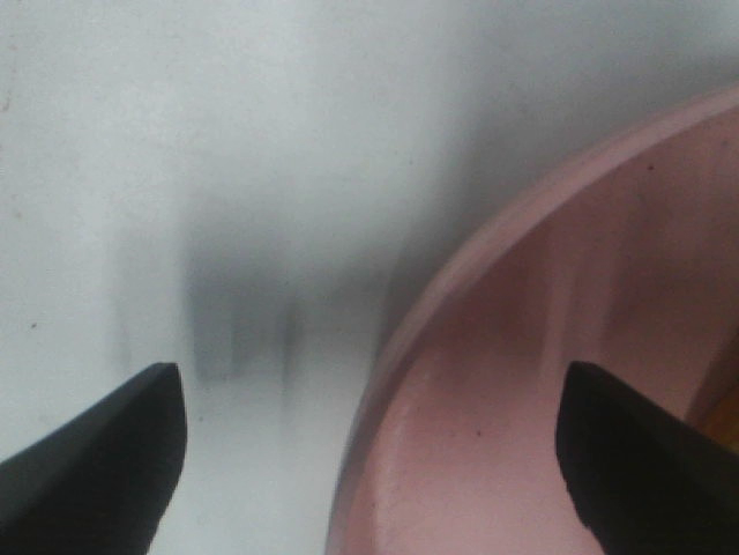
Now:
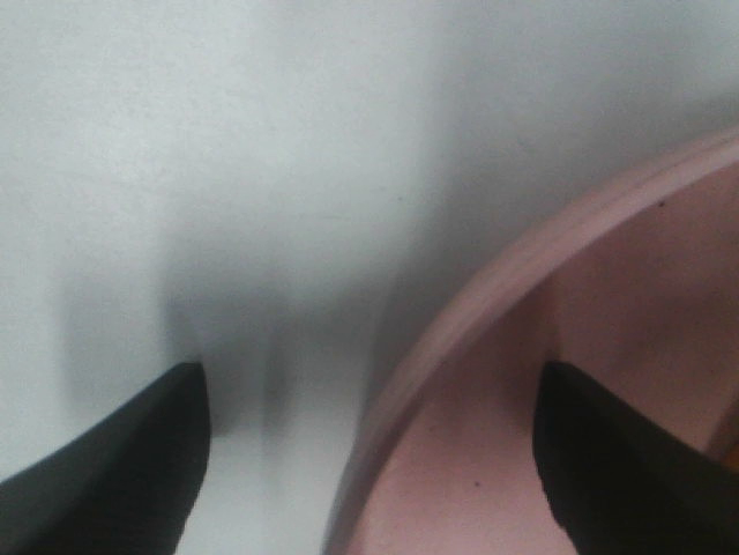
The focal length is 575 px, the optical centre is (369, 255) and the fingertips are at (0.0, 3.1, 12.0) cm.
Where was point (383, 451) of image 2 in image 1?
[387, 400]
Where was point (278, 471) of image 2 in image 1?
[297, 406]
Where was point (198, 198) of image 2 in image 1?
[228, 159]
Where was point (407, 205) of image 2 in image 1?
[417, 168]
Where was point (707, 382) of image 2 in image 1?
[694, 340]
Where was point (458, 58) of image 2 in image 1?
[465, 28]
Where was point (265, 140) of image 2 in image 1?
[288, 105]
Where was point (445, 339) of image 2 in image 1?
[445, 286]
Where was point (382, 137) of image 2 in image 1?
[395, 102]
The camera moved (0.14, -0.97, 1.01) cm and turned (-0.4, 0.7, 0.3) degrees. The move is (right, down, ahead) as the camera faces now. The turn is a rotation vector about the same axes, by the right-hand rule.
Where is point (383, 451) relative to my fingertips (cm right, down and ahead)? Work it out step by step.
Match in image 1: (387, 400)
Lens distortion: small
Without the rotation = (387, 400) rotated by (0.4, -0.7, -0.3) degrees = (381, 396)
Parallax in y = 396 - 451 = -55 px
Pixels from centre = 396 - 255 = 141 px
Depth = (focal length × move down - pixels from centre × move ahead) / parallax = (575 × (-0.97) - 141 × 1.01) / (-55) = (-557.75 - 142.41) / (-55) = -700.16 / (-55) = 12.7 cm
Right of the camera = (x - centre x) × depth / focal length = (383 - 369) × 12.7 / 575 = 0.3 cm
Down from the camera = (y - centre y) × depth / focal length = (451 - 255) × 12.7 / 575 = 4.3 cm
Offset = (right, down, depth) - fingertips = (0.3, 4.3, 12.7) - (0.0, 3.1, 12.0) = (0.3, 1.2, 0.7) cm
If I closed now, would that point be between the fingertips? maybe
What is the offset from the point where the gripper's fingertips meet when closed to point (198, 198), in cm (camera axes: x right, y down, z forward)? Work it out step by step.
Match in image 1: (228, 159)
Lens distortion: small
Without the rotation = (228, 159) rotated by (0.4, -0.7, -0.3) degrees = (220, 155)
Parallax in y = 155 - 198 = -43 px
Pixels from centre = 155 - 255 = -100 px
Depth = (focal length × move down - pixels from centre × move ahead) / parallax = (575 × (-0.97) - (-100) × 1.01) / (-43) = (-557.75 - (-101)) / (-43) = -456.75 / (-43) = 10.6 cm
Right of the camera = (x - centre x) × depth / focal length = (198 - 369) × 10.6 / 575 = -3.2 cm
Down from the camera = (y - centre y) × depth / focal length = (198 - 255) × 10.6 / 575 = -1.1 cm
Offset = (right, down, depth) - fingertips = (-3.2, -1.1, 10.6) - (0.0, 3.1, 12.0) = (-3.2, -4.2, -1.4) cm
If I closed now, would that point be between the fingertips? no
